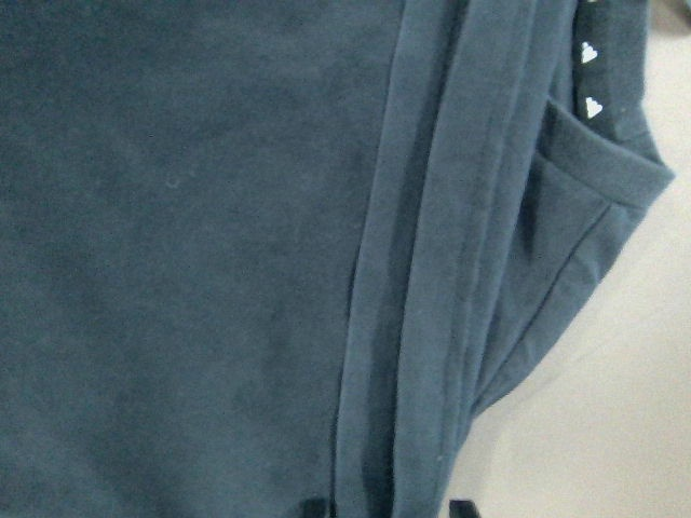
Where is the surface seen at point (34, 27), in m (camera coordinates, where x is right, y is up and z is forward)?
(-0.084, 0.062, 0.133)

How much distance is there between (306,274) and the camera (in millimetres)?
155

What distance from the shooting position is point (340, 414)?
159 mm

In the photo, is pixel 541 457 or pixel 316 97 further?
pixel 541 457

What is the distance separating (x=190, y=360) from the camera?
0.150m

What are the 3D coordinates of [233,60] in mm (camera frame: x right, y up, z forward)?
(-33, 58, 147)

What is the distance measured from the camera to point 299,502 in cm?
15.9

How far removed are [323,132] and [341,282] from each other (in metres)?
0.047

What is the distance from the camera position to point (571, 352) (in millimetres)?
178

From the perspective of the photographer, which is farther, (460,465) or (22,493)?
(460,465)

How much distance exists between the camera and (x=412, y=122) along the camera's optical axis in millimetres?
158

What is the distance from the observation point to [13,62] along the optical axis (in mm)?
133

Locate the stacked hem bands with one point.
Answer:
(433,271)

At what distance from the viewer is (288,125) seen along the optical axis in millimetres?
151

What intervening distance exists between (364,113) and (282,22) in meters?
0.036

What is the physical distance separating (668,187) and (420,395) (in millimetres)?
119

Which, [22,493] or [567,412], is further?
[567,412]

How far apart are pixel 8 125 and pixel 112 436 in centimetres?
9.2
